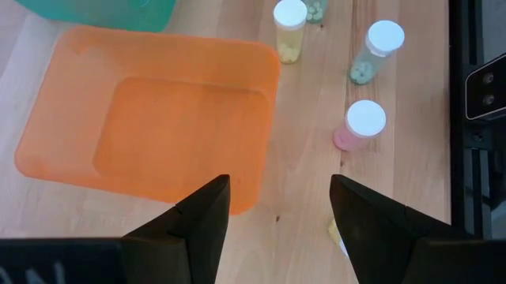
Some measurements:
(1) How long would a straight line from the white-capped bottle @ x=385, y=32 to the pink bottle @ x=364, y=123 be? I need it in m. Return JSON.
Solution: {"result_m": 0.075}
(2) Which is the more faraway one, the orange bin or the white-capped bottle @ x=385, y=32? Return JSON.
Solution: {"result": "orange bin"}
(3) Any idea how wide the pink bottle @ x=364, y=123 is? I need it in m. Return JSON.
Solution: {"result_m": 0.023}
